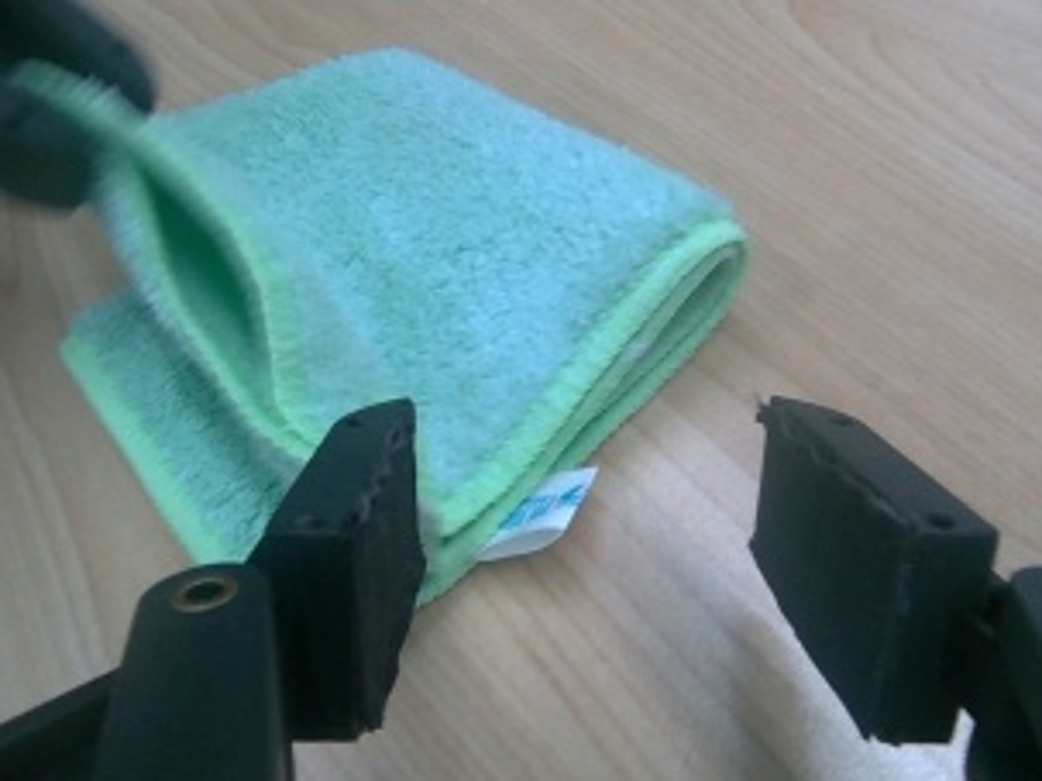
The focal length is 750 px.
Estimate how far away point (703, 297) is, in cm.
15.6
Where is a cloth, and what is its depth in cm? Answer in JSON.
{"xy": [486, 259], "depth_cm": 16.2}
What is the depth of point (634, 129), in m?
0.21
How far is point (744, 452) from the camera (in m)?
0.15
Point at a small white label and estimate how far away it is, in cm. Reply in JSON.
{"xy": [545, 514], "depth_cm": 13.8}
